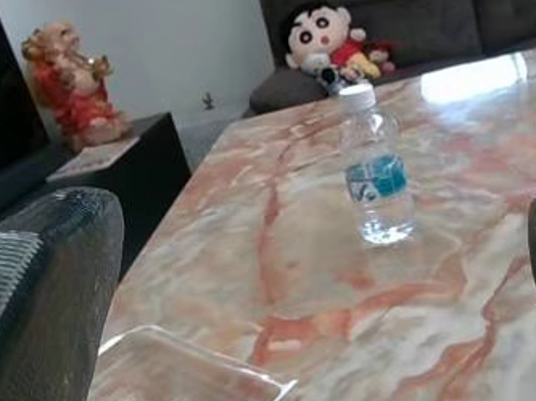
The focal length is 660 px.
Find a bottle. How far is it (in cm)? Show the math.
Location: (377, 179)
Edge pixels: (358, 84), (389, 243)
Span in the image = √((389 - 358)² + (243 - 84)²) = 162 px
Physical span ≈ 14.3 cm
Depth = focal length · physical span / span in the image = 660 · 14.3 / 162 = 58.3 cm
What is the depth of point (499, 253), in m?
0.51
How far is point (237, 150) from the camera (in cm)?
101.9
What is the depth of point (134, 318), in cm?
58.5
